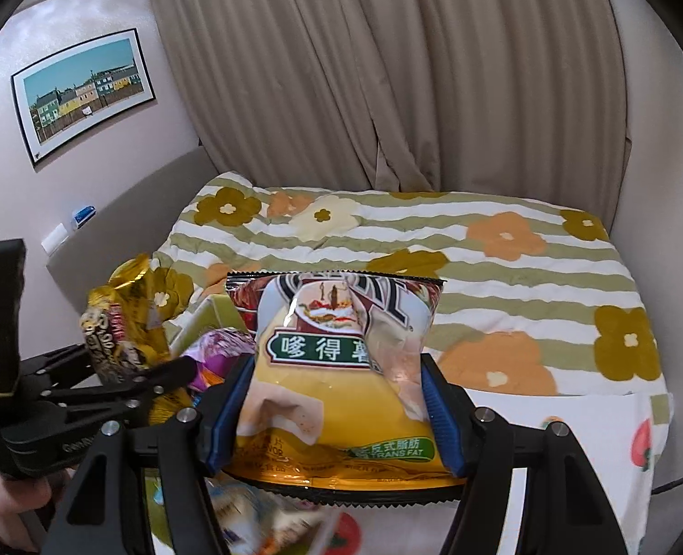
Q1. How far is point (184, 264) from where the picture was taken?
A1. approximately 100.7 centimeters

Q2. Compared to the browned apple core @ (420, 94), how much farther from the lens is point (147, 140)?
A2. not in this picture

